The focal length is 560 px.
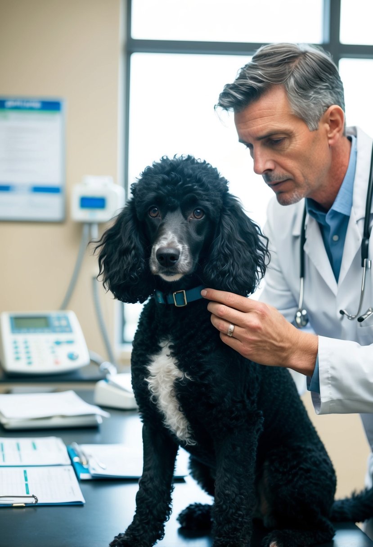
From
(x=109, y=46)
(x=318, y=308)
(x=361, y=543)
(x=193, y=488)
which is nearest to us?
(x=361, y=543)

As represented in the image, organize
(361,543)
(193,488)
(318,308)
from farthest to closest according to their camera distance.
(318,308)
(193,488)
(361,543)

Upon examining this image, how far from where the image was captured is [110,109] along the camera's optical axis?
8.79 feet

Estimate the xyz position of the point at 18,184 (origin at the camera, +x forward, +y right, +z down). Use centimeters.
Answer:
(268, -81, -43)

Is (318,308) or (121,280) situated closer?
(121,280)

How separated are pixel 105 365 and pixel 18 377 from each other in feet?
0.99

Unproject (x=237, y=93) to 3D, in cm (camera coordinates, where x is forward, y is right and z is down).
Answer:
(121, 11, -39)

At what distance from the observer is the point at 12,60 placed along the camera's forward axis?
2.62 metres

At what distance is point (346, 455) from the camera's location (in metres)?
2.93

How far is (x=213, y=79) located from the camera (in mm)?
2947

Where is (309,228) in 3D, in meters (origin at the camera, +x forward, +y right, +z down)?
(1.41, 0.31, -0.11)

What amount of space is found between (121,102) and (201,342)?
2131 millimetres

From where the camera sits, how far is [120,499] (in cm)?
107

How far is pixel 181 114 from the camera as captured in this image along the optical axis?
2.96 m

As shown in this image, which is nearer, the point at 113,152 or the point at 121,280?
the point at 121,280

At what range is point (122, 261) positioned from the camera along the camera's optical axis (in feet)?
3.43

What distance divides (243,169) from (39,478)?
6.90 ft

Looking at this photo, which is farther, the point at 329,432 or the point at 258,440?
the point at 329,432

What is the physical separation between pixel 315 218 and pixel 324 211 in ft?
0.13

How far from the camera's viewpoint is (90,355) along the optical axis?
2.46 meters

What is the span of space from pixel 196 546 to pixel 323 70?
104 centimetres

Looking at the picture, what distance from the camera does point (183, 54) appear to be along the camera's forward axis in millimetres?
2947

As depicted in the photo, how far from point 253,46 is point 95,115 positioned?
0.92 metres
